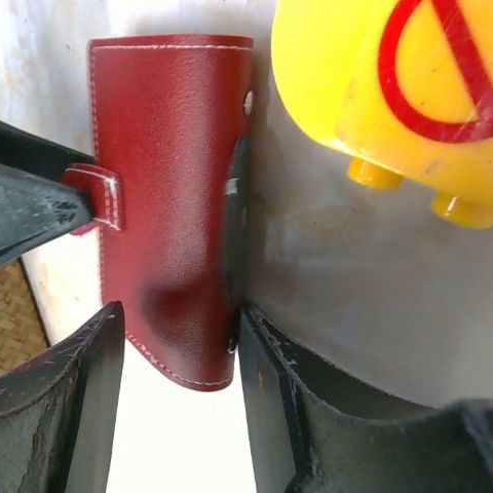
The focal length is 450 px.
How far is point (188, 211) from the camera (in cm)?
12.7
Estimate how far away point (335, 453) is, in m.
0.052
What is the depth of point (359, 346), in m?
0.120
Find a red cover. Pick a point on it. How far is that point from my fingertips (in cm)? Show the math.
Where the fingertips would meet: pixel (181, 311), depth ≈ 14.9 cm
Red cover: pixel (169, 81), depth ≈ 11.7 cm
Forward = object depth − fingertip depth = 11.7 − 14.9 = -3.2 cm
Right of the fingertips ≈ -0.2 cm
Down from the fingertips ≈ -6.5 cm
Distance = √(forward² + right² + down²) = √((-3.2)² + (-0.2)² + (-6.5)²) = 7.2 cm
